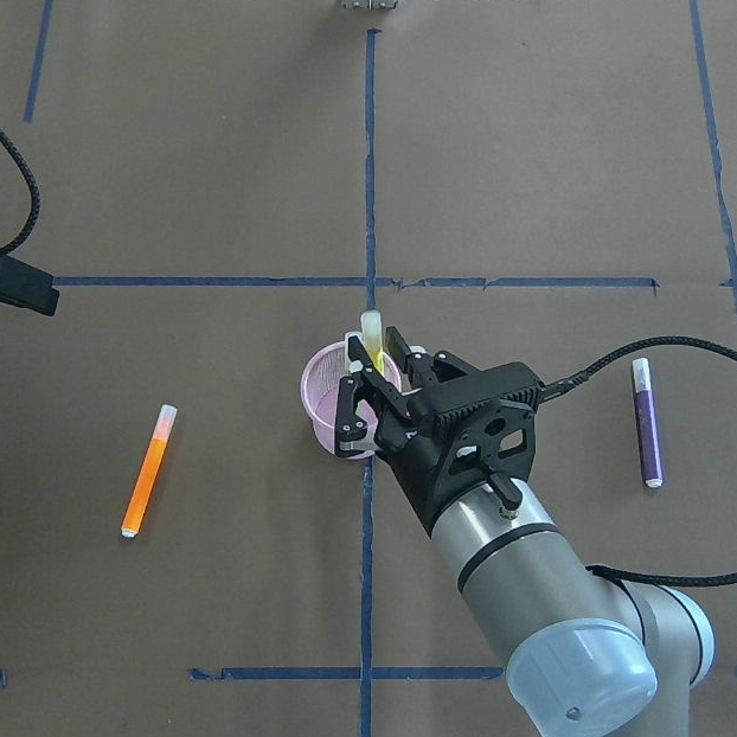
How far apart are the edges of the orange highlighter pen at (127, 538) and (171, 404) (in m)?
0.138
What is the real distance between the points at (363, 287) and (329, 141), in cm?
19.7
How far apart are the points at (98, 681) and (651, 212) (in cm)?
74.8
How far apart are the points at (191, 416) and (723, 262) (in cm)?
59.5
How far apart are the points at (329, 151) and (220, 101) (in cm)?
14.7
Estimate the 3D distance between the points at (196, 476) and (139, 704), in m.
0.213
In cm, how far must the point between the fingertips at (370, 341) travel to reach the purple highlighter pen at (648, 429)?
32.7
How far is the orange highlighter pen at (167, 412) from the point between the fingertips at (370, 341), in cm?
26.9
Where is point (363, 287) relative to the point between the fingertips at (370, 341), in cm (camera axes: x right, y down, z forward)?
-1.2, -6.9, 21.5
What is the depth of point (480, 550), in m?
0.507
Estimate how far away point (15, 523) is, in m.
0.798
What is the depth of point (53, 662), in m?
0.759
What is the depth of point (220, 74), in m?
0.988
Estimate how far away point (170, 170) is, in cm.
94.2
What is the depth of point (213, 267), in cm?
90.3
